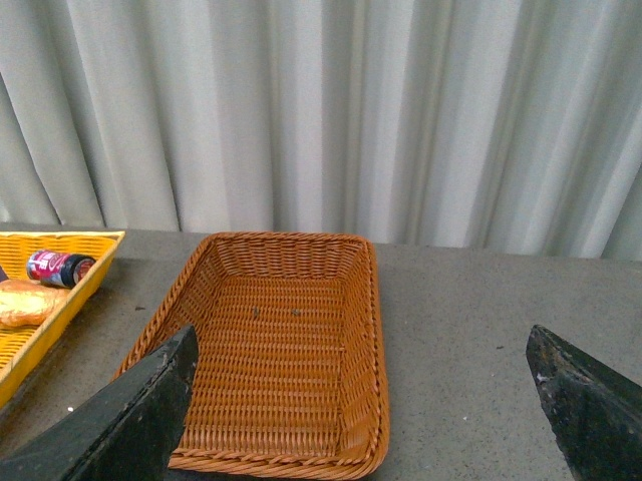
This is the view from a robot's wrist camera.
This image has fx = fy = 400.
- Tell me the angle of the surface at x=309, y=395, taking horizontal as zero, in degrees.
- 2°
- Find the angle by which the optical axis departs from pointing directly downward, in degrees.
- 61°
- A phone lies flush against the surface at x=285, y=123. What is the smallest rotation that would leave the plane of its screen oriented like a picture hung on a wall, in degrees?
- 1°
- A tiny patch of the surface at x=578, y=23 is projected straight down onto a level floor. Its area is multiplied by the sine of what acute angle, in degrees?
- 2°
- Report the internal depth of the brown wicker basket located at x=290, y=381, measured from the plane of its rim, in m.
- 0.054m
